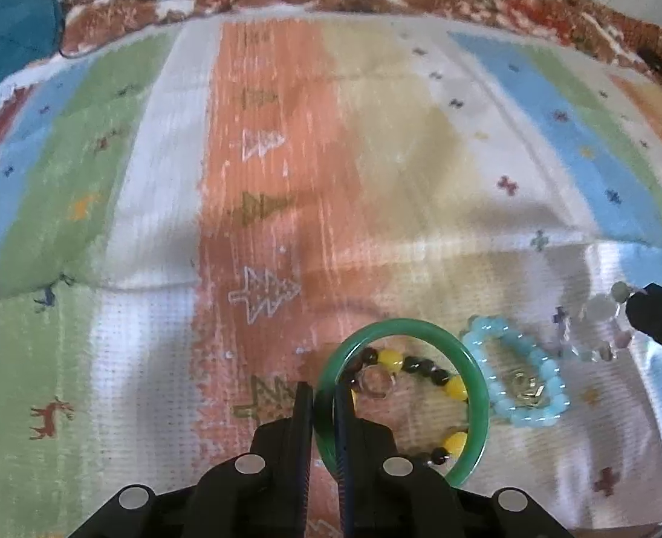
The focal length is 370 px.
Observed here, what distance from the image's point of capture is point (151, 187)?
0.247 metres

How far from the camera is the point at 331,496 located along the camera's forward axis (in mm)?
154

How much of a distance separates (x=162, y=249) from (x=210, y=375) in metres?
0.090

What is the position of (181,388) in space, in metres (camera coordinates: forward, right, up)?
(0.175, -0.078, -0.061)

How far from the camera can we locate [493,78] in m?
0.371

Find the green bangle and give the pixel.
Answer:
[479, 390]

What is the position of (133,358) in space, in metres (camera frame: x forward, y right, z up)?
(0.181, -0.110, -0.047)

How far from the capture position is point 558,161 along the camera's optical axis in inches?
11.56

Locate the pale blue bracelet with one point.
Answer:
(515,382)

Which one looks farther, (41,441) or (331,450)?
(41,441)

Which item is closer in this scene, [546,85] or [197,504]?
[197,504]

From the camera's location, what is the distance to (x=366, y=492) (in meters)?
0.069

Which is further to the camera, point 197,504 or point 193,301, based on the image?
point 193,301

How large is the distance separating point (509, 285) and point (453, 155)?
11.8 centimetres

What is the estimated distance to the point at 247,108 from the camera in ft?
0.983

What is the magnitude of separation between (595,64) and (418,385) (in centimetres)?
71.6

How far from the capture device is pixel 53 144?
0.927ft

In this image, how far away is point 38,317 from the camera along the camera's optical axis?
186 millimetres

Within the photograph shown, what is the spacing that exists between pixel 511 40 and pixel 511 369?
54.5 centimetres
